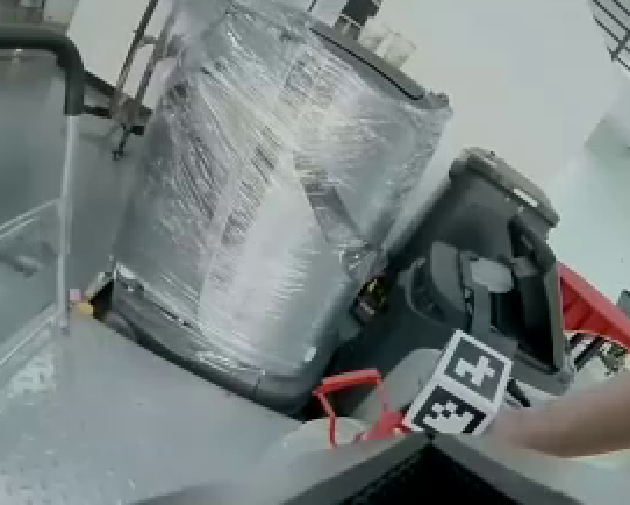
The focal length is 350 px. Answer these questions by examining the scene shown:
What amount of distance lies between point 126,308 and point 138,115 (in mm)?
1798

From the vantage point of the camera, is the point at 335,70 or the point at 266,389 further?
the point at 266,389

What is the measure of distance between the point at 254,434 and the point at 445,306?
0.575 metres

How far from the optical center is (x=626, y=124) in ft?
9.135

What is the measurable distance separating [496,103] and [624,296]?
372.7 centimetres

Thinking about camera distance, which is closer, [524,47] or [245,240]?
[245,240]

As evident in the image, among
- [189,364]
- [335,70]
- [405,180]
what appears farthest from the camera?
[189,364]

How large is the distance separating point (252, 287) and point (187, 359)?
301 millimetres

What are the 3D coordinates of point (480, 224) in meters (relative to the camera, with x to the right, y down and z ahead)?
(0.706, -0.129, 1.414)

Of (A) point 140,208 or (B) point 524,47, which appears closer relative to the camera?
(A) point 140,208

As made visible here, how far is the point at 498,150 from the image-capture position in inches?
78.40

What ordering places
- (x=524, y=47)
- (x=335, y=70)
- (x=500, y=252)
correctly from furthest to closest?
(x=524, y=47) → (x=500, y=252) → (x=335, y=70)

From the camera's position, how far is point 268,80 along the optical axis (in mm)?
708

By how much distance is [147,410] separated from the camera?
2.607 ft

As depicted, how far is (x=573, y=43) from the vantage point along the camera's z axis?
5.364 feet

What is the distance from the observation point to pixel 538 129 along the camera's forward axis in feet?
6.159

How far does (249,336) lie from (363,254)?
359 millimetres

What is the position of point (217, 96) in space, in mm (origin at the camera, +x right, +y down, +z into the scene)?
(-217, -326, 748)

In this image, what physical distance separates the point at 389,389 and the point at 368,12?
1.042 metres

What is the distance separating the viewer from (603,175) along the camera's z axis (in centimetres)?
394.1

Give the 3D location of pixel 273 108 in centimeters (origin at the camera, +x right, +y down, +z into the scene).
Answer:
(-9.4, -29.3, 72.5)

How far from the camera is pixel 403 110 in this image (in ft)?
2.288

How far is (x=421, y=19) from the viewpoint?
6.122 feet
